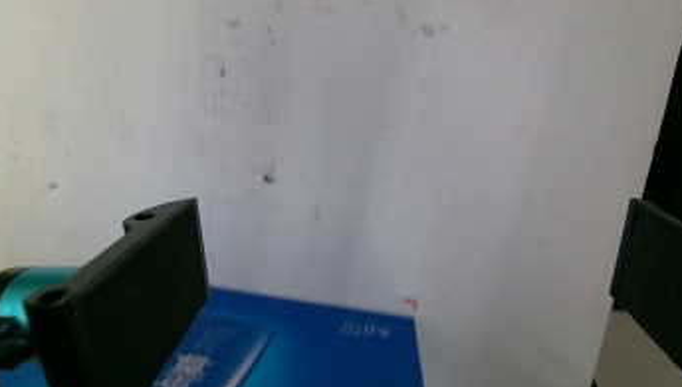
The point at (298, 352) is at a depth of 9.8in.
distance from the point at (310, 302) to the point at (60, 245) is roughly 7.4in
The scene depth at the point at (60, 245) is 12.8in.
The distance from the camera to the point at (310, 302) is 12.5in.
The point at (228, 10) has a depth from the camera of 11.3in.
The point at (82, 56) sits 11.8in from the camera.
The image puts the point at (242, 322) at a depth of 10.8in.
